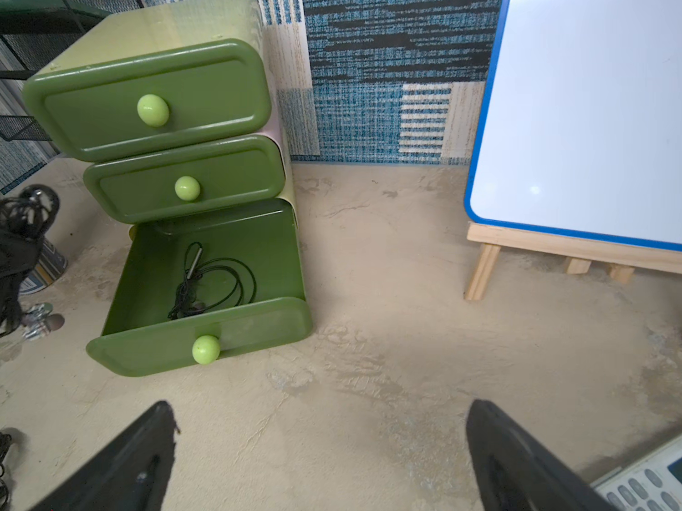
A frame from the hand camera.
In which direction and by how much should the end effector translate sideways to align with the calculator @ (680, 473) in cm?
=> right 23.9 centimeters
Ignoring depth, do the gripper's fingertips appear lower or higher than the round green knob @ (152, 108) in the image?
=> lower
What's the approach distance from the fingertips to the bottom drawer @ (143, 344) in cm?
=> roughly 14.9 centimeters
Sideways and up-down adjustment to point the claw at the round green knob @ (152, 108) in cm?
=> left 14.7 centimeters and up 6.9 centimeters
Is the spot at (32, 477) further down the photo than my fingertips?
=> yes
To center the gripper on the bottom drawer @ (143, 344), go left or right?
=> left
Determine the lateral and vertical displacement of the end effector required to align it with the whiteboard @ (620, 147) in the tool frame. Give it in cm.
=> right 22.0 centimeters and up 4.7 centimeters
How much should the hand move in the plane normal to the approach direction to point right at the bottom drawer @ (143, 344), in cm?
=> left 16.5 centimeters and down 11.2 centimeters
